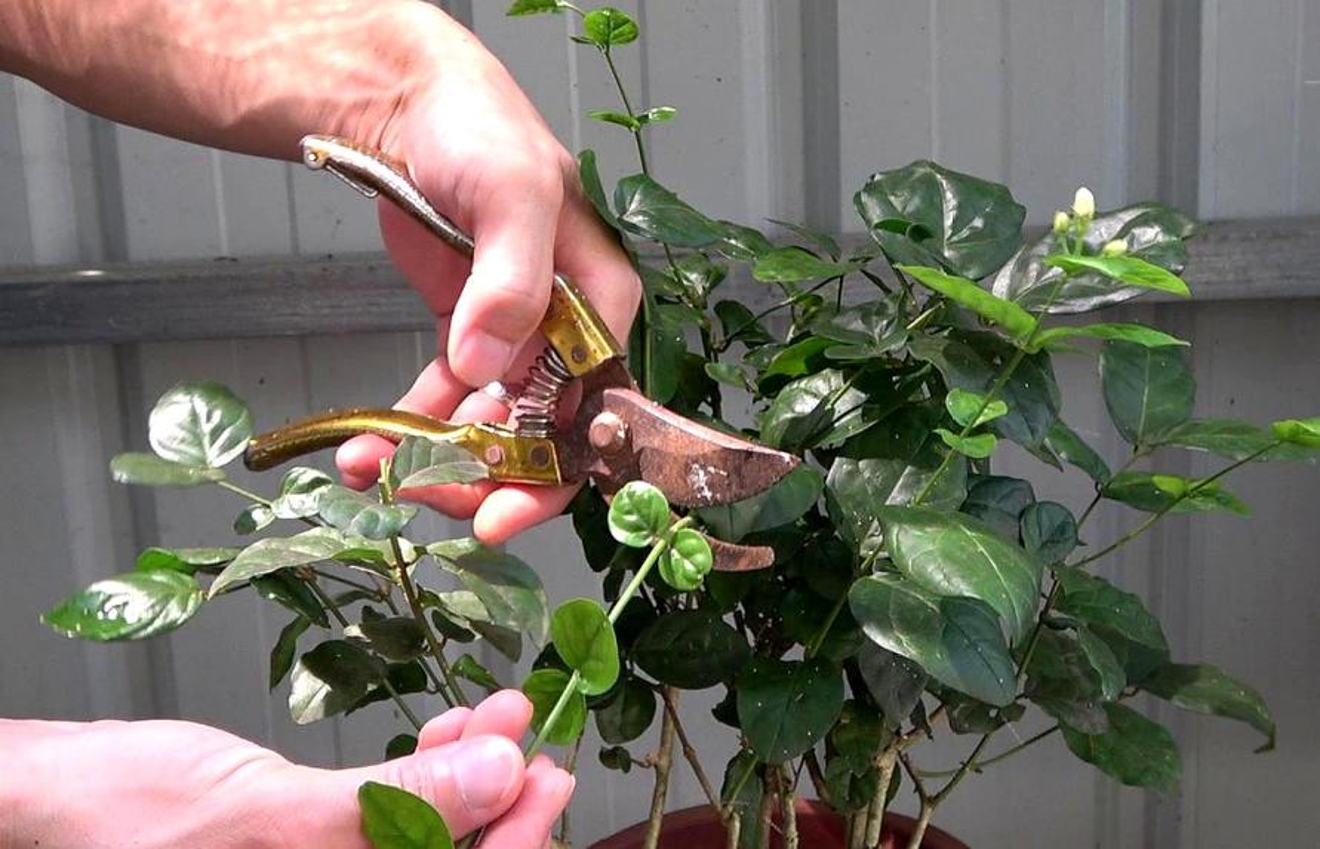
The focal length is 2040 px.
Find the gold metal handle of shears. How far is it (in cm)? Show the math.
Pixel: (403, 191)
Endpoints: (311, 135), (614, 357)
Apparent size = √((614 - 311)² + (357 - 135)²) = 376 px
Actual size ≈ 12.4 cm
Distance from the camera = focal length · actual size / apparent size = 2040 · 12.4 / 376 = 67.3 cm
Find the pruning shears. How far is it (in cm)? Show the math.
Pixel: (534, 424)
Endpoints: (302, 157), (769, 548)
Apparent size = √((769 - 302)² + (548 - 157)²) = 609 px
Actual size ≈ 19.9 cm
Distance from the camera = focal length · actual size / apparent size = 2040 · 19.9 / 609 = 66.7 cm
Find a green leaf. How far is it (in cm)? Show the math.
Pixel: (1094, 286)
Endpoints: (1000, 297), (1193, 224)
Apparent size = √((1193 - 1000)² + (297 - 224)²) = 206 px
Actual size ≈ 6.3 cm
Distance from the camera = focal length · actual size / apparent size = 2040 · 6.3 / 206 = 62.4 cm
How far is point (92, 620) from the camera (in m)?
0.573
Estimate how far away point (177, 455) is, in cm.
63.7
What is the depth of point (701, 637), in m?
0.658
